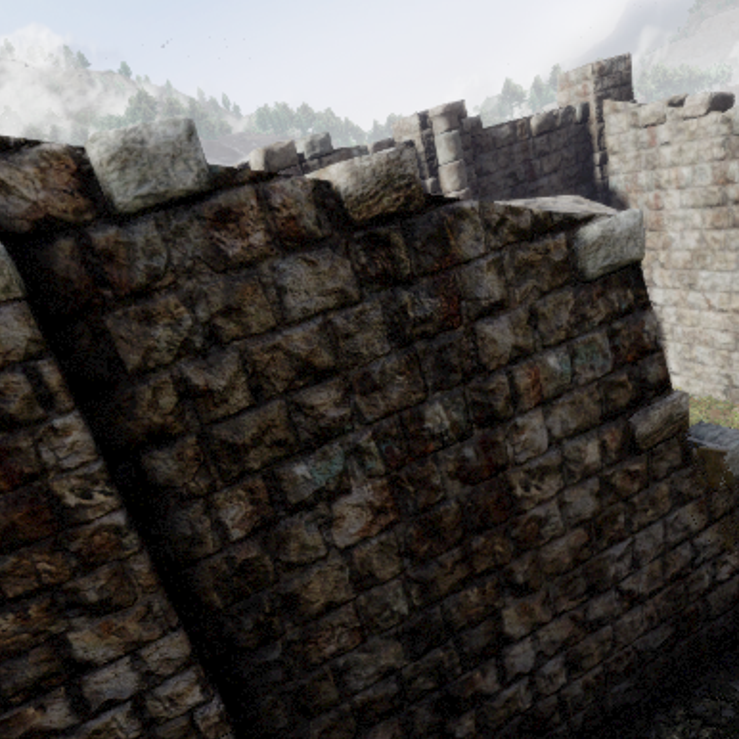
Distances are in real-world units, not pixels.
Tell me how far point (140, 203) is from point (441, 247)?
2165 millimetres

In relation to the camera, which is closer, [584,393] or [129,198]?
[129,198]

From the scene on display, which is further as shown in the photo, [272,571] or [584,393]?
[584,393]

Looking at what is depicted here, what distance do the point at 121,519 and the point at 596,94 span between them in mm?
16263

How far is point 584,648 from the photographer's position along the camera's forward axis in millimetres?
6377

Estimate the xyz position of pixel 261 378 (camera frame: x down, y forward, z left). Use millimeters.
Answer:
(84, 4421, 771)

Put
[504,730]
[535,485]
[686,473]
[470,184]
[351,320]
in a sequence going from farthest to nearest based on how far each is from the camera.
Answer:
1. [470,184]
2. [686,473]
3. [504,730]
4. [535,485]
5. [351,320]

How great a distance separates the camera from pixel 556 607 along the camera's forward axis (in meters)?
6.08

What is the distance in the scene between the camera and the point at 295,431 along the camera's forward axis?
4.59m

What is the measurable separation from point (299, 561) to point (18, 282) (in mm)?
2766

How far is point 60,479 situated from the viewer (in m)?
3.60

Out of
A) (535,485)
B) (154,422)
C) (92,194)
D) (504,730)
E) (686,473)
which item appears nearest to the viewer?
(92,194)

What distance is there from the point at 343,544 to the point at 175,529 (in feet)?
4.46

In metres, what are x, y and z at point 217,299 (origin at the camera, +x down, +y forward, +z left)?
(-0.44, 4.21, 1.02)

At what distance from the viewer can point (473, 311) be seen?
16.7 ft

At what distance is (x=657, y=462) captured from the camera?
632 cm

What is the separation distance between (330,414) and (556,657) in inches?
153

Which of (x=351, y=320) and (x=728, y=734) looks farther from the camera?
(x=728, y=734)

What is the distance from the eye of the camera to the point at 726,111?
44.2 ft

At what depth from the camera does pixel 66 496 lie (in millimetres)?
3622

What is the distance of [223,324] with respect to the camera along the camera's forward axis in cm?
426

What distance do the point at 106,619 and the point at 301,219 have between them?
9.70 feet

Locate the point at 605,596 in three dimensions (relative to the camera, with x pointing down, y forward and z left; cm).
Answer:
(248, 636, -258)
